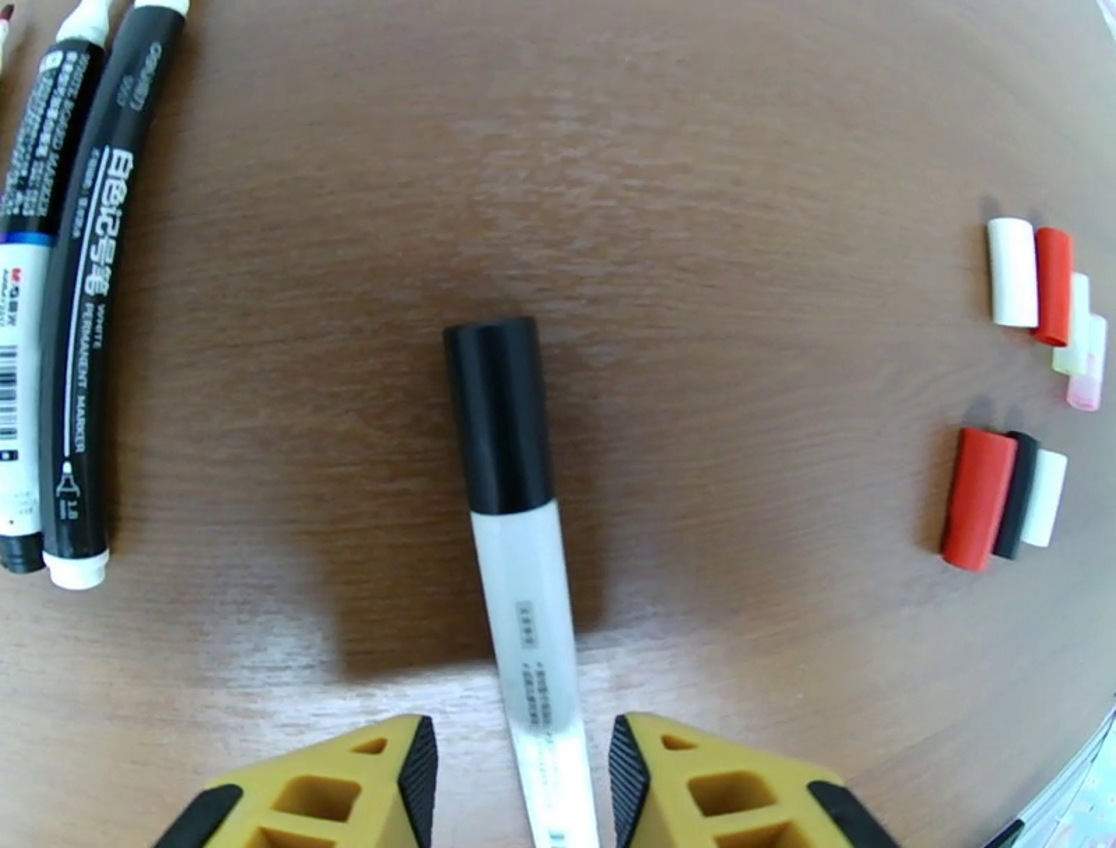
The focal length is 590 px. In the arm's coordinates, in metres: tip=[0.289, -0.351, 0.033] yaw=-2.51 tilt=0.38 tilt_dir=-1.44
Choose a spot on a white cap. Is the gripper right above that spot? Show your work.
White cap: at (1005, 228)
Going straight down, the gripper lands at: (533, 699)
Error right in the image ≈ 0.138 m
Error up in the image ≈ 0.104 m
Image right, in the arm's axes = (cos(yaw), sin(yaw)) = (cos(-2.51), sin(-2.51)) = (-0.807, -0.590)
Image up, in the arm's axes = (-sin(yaw), cos(yaw)) = (0.590, -0.807)
Move = error right × image right + error up × image up = 0.138 × (-0.807, -0.590) + 0.104 × (0.590, -0.807) = (-0.050, -0.165) m
Target = tip + move = (0.289, -0.351) + (-0.050, -0.165) = (0.239, -0.516) m
Length of the move = √((-0.050)² + (-0.165)²) = 0.172 m
Lined up (within 0.02 m)? 0.172 ≥ 0.02, so no
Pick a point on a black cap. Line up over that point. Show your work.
Black cap: at (494, 357)
Going straight down, the gripper lands at: (533, 699)
Error right in the image ≈ -0.007 m
Error up in the image ≈ 0.061 m
Image right, in the arm's axes = (cos(yaw), sin(yaw)) = (cos(-2.51), sin(-2.51)) = (-0.807, -0.590)
Image up, in the arm's axes = (-sin(yaw), cos(yaw)) = (0.590, -0.807)
Move = error right × image right + error up × image up = -0.007 × (-0.807, -0.590) + 0.061 × (0.590, -0.807) = (0.042, -0.045) m
Target = tip + move = (0.289, -0.351) + (0.042, -0.045) = (0.331, -0.396) m
Length of the move = √(0.042² + (-0.045)²) = 0.062 m
Already lined up (within 0.02 m)? 0.062 ≥ 0.02, so no
